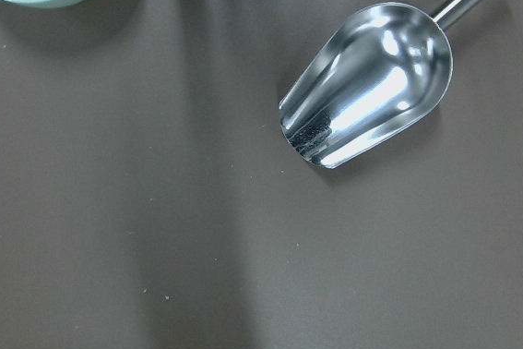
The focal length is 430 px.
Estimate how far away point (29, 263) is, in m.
0.36
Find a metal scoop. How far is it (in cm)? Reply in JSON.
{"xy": [381, 74], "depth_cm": 34.2}
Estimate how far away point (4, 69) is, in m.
0.37
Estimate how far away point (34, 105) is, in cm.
36.9
